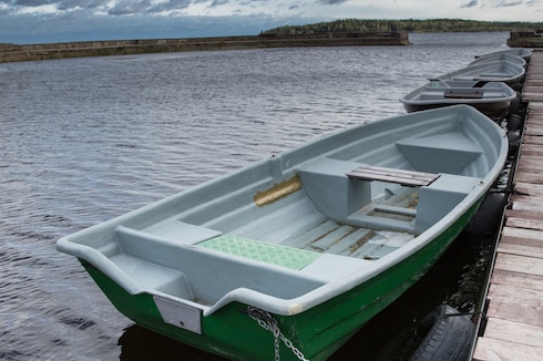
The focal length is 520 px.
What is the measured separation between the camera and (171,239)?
172 inches

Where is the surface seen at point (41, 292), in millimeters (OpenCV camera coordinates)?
(-2722, 1333, 6182)

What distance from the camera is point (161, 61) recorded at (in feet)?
167

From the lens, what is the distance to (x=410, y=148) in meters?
8.05

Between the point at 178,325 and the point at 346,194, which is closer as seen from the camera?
the point at 178,325

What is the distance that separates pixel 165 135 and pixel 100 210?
6.54m

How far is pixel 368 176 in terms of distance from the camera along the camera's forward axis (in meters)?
6.02

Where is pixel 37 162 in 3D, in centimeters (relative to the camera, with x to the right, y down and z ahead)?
(-559, -43, 1256)

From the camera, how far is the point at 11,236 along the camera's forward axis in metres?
7.92

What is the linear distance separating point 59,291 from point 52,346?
1.19 metres

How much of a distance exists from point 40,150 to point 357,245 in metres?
11.0

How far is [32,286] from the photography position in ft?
20.9

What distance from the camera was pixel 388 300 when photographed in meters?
4.40

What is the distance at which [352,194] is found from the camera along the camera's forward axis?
6257 mm

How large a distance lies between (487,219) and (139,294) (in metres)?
4.89

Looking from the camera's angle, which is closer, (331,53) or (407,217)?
(407,217)

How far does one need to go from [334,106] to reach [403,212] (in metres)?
13.8

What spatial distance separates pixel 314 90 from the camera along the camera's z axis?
2498 centimetres

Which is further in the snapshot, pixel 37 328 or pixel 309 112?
pixel 309 112

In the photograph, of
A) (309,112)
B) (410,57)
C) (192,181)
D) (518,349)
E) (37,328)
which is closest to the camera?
(518,349)

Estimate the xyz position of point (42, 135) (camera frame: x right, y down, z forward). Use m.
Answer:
(-6.87, -1.34, 15.84)

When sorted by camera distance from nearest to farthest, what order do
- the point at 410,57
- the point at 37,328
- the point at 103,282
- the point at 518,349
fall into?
the point at 518,349, the point at 103,282, the point at 37,328, the point at 410,57

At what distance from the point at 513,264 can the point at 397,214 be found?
2.20 metres
